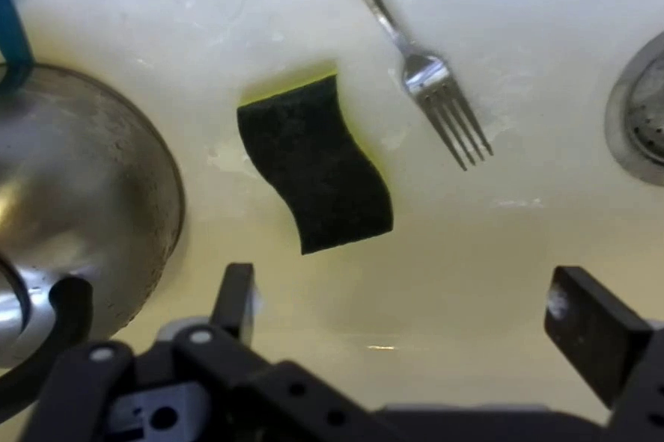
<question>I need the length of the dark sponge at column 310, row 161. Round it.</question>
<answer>Looks like 11 centimetres.</answer>
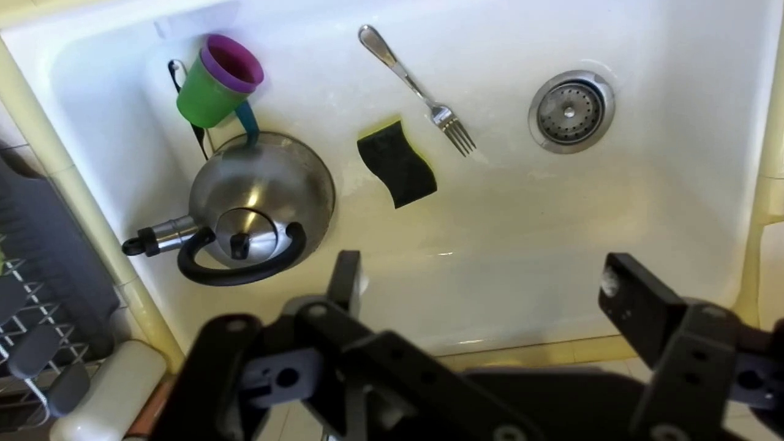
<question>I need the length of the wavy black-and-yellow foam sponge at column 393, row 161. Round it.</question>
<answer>Looks like 12 centimetres.</answer>
